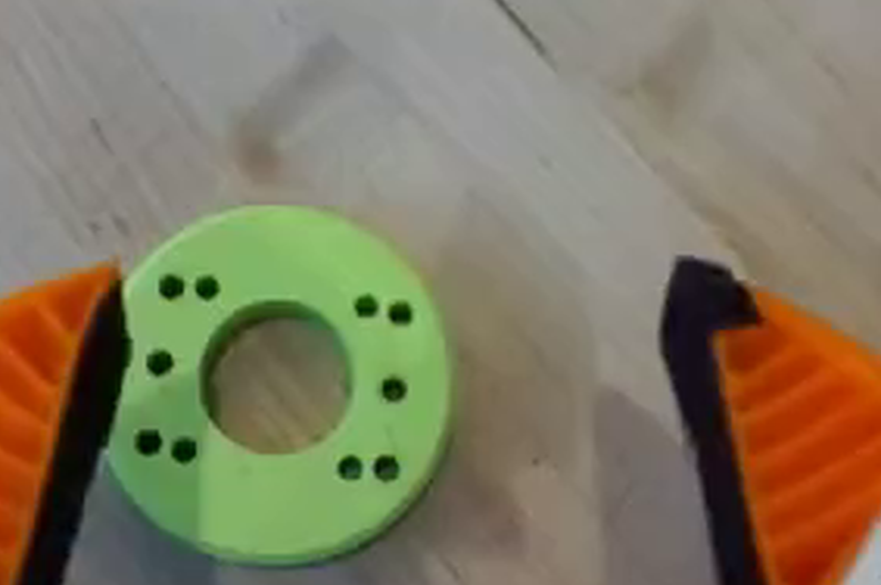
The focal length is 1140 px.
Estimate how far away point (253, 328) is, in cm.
29.9
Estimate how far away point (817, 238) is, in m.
0.320
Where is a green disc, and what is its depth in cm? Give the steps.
Pixel: (272, 262)
Endpoints: (267, 561), (301, 211)
Size in pixels = sqrt((301 - 267)**2 + (561 - 211)**2) = 352 px
Physical size ~ 8.7 cm
Depth = focal length * physical size / size in pixels = 1140 * 8.7 / 352 = 28.2 cm
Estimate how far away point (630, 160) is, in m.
0.322
